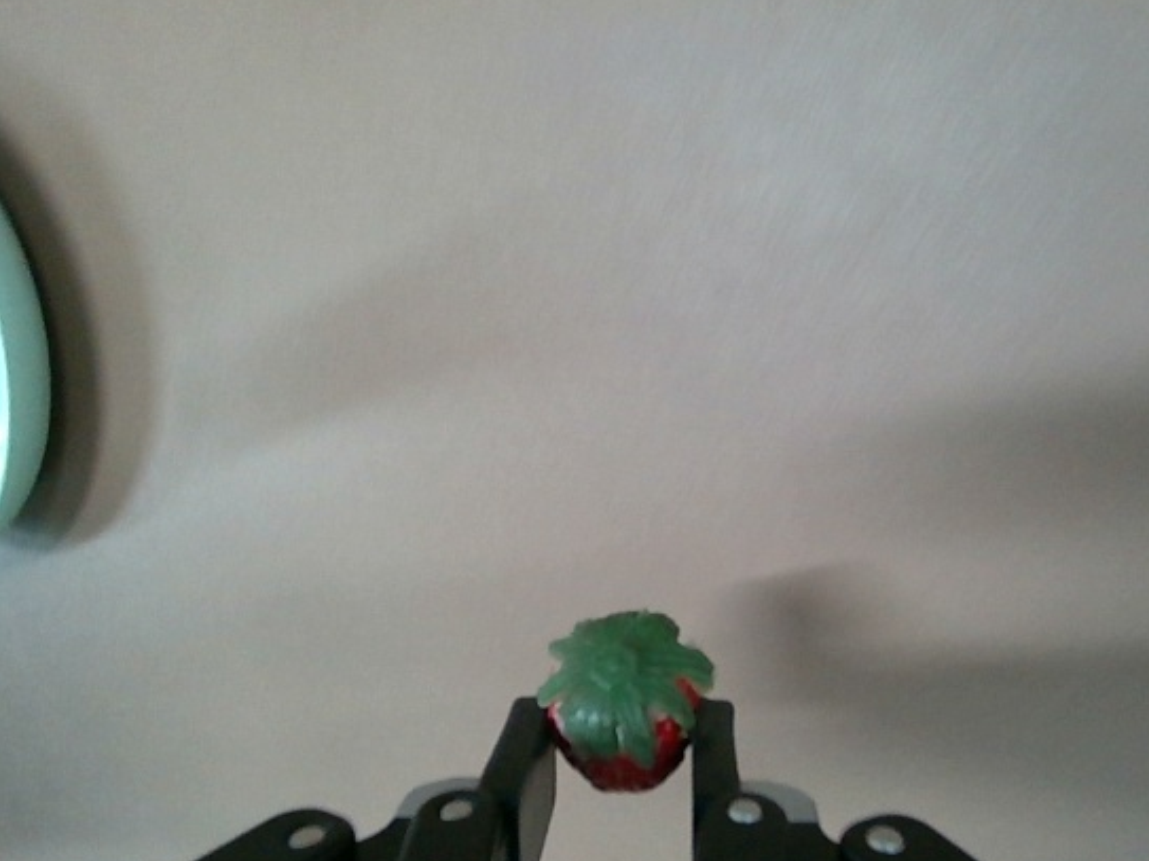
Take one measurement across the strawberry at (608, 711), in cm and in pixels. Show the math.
Actual span ≈ 3.0 cm
Endpoints: (564, 753), (682, 641)
Span in pixels = √((682 - 564)² + (753 - 641)²) = 163 px
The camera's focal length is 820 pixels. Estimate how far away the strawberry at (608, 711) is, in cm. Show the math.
Depth = focal length × actual span / span in pixels = 820 × 3.0 / 163 = 15.1 cm
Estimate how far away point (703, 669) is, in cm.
15.8
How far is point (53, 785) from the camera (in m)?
0.366
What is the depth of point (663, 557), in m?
0.220
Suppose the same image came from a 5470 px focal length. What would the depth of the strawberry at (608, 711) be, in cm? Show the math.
Depth = focal length × actual span / span in pixels = 5470 × 3.0 / 163 = 100.7 cm
